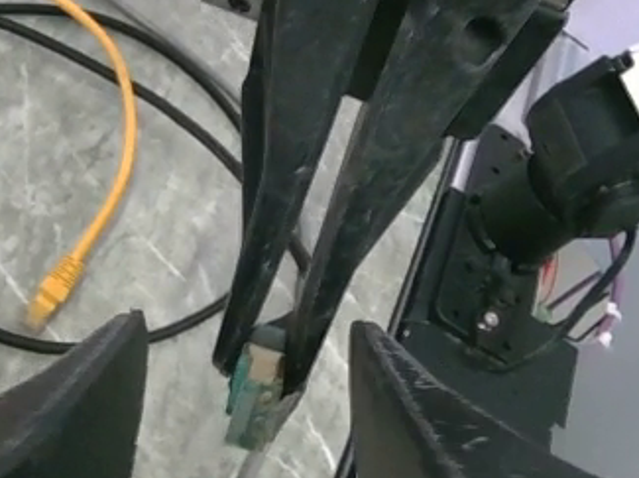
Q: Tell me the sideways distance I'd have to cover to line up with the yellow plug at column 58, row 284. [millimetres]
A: About 103 millimetres to the left, I think.
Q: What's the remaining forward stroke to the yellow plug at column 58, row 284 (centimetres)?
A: Estimated 14.3 centimetres.
